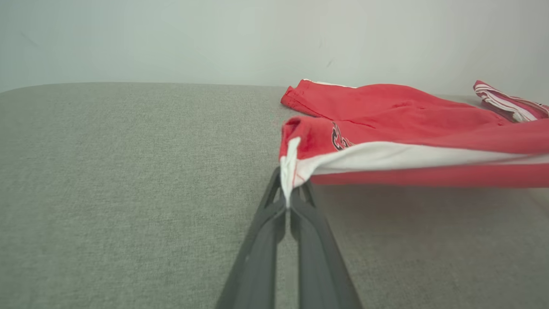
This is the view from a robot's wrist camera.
Question: How far away from the viewer does the spot at [369, 212] sit?
Answer: Depth: 0.192 m.

Question: What is the depth value of the spot at [372, 116]?
Answer: 0.297 m, roughly.

Question: The spot at [368, 193]: more than 0.3 m from the lens or not? Answer yes or no.
Answer: No.

Question: In this image, which is closer: the garment at [409, 128] or the spot at [255, 163]?
Answer: The spot at [255, 163] is closer to the camera.

